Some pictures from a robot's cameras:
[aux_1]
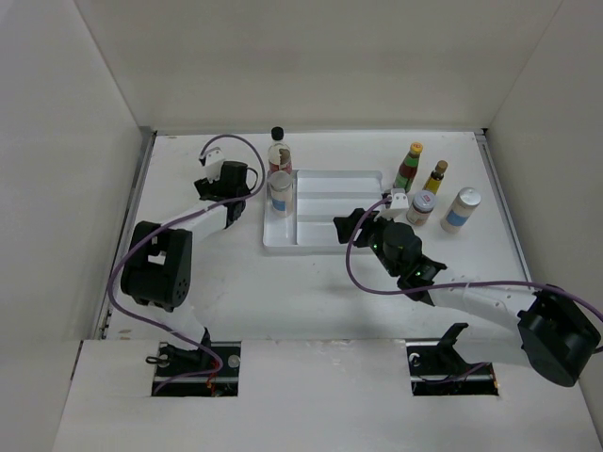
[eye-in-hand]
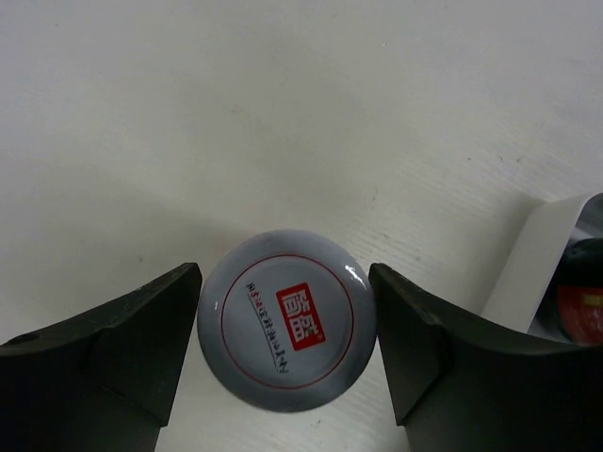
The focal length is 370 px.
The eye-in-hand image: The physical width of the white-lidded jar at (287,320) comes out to 2.4in.
